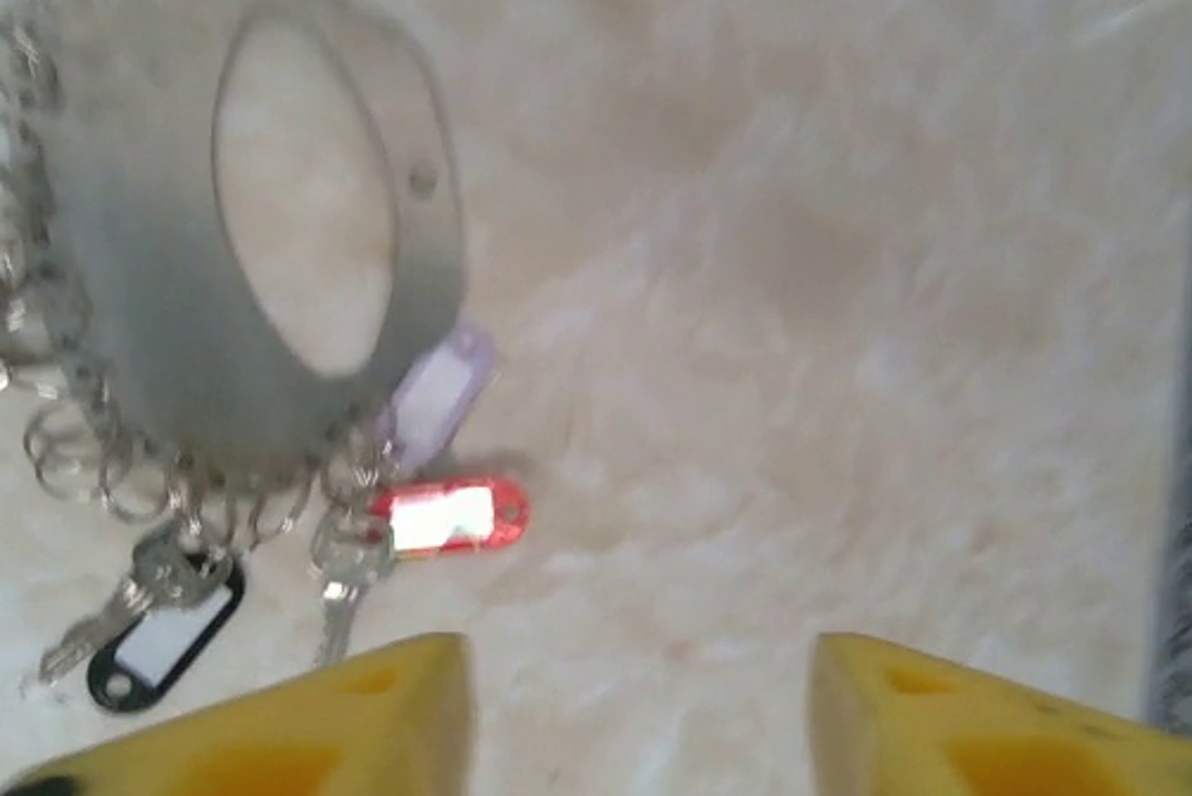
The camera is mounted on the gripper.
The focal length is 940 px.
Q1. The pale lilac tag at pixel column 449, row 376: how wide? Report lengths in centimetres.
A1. around 2.3cm

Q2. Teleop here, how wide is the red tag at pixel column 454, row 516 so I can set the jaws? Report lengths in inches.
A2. around 0.9in

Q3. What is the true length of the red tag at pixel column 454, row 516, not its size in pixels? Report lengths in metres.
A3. around 0.044m

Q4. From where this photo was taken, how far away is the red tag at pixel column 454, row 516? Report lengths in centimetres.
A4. around 29.2cm

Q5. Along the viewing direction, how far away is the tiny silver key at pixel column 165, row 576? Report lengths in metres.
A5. around 0.260m

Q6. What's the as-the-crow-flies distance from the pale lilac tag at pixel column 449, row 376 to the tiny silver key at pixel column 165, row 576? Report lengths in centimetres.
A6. around 9.9cm

